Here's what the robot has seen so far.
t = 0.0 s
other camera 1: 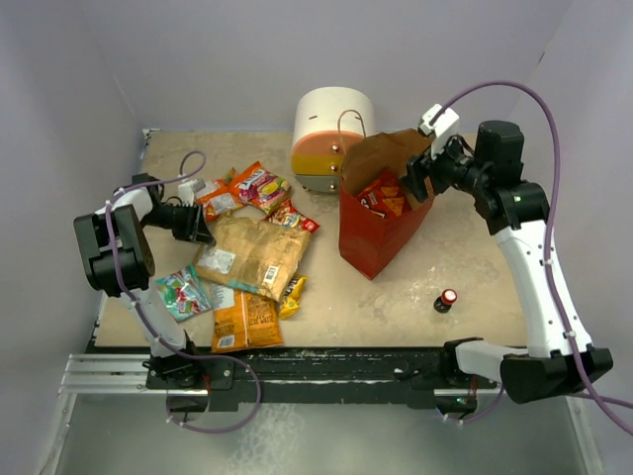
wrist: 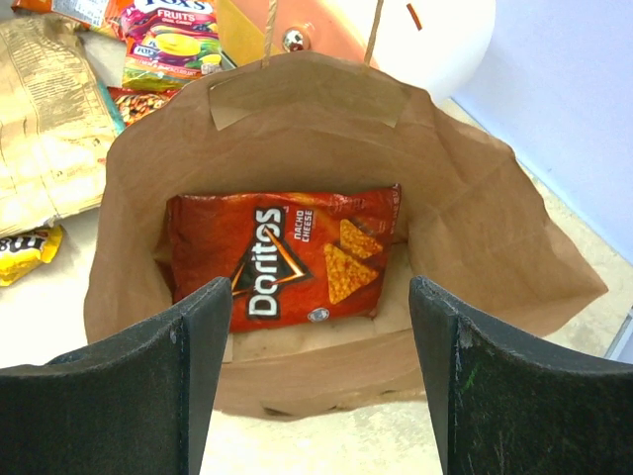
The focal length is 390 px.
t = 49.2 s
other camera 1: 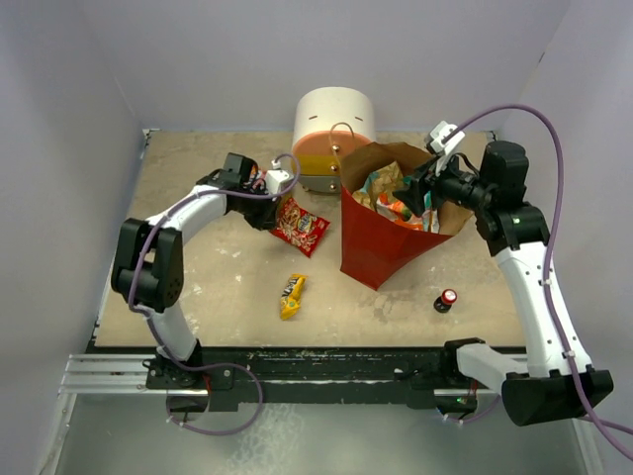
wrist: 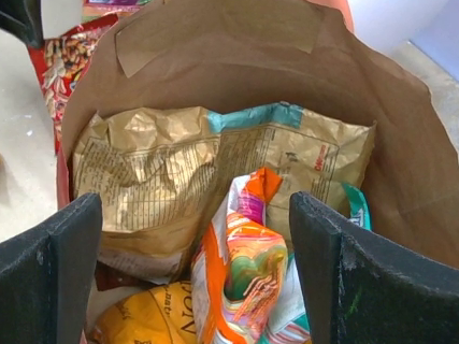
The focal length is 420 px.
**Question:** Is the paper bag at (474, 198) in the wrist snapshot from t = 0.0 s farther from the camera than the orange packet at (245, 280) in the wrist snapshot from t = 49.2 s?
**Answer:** yes

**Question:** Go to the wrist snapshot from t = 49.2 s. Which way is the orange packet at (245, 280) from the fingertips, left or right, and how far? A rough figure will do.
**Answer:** right by 3 cm

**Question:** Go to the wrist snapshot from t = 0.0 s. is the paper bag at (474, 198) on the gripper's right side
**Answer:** yes

